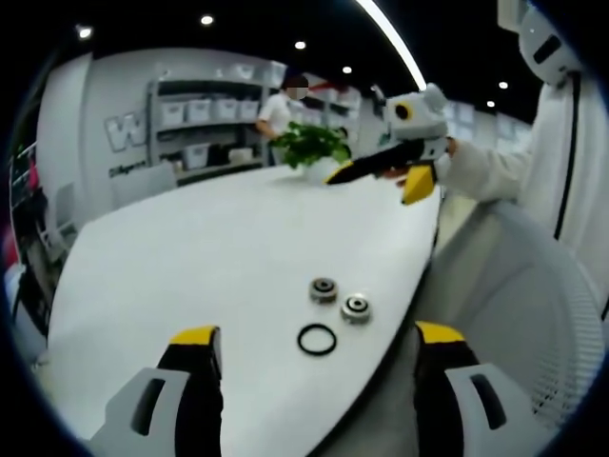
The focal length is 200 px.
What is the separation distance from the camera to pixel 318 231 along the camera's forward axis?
0.479 metres

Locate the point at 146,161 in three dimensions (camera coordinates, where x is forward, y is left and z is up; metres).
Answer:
(1.676, 1.979, 0.863)

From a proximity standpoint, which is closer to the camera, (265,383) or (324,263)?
(265,383)

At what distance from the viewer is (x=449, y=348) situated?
0.068 metres

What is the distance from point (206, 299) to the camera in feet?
0.868

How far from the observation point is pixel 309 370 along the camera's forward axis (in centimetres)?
17.9

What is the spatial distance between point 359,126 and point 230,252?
513.1 centimetres

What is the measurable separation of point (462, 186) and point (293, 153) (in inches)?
31.15

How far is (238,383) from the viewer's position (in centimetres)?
15.7

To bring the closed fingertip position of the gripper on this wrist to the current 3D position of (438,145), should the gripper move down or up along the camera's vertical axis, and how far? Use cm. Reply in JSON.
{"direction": "up", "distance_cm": 16.9}

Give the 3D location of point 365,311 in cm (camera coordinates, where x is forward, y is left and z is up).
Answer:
(23.6, -6.7, -9.8)

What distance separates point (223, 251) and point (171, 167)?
1.026 metres

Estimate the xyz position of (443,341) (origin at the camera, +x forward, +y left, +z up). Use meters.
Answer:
(0.076, -0.066, -0.054)

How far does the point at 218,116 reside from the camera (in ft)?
5.793

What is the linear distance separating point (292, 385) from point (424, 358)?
152mm

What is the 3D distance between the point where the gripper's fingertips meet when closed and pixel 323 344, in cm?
12.1

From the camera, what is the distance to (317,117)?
3.214 metres

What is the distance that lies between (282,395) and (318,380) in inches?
1.62

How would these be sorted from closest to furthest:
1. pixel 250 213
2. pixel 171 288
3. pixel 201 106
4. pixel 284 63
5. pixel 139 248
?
1. pixel 171 288
2. pixel 139 248
3. pixel 250 213
4. pixel 201 106
5. pixel 284 63

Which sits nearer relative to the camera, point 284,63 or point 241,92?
point 241,92

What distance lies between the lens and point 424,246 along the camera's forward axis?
0.425m

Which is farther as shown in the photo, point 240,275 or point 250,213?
point 250,213

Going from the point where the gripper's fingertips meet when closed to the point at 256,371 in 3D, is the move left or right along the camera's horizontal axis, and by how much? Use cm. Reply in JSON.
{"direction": "left", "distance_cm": 6.4}

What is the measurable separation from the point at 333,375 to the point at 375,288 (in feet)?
0.528

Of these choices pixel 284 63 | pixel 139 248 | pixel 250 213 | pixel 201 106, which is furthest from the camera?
pixel 284 63

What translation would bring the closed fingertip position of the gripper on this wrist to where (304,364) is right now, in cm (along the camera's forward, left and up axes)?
(7.2, 1.2, -8.3)

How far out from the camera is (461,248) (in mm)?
286
